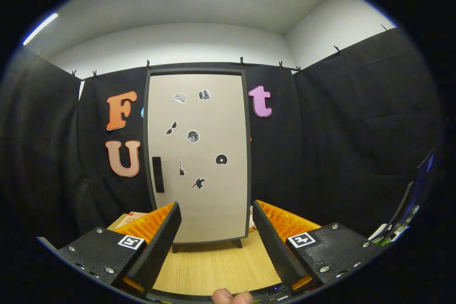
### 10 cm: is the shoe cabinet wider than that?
Yes

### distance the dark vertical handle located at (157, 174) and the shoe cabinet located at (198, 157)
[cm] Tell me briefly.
Around 13.3 cm, point to point.

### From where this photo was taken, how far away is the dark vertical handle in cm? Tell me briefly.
The camera is 41.7 cm from the dark vertical handle.

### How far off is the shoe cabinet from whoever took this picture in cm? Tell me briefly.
43.4 cm from the camera.

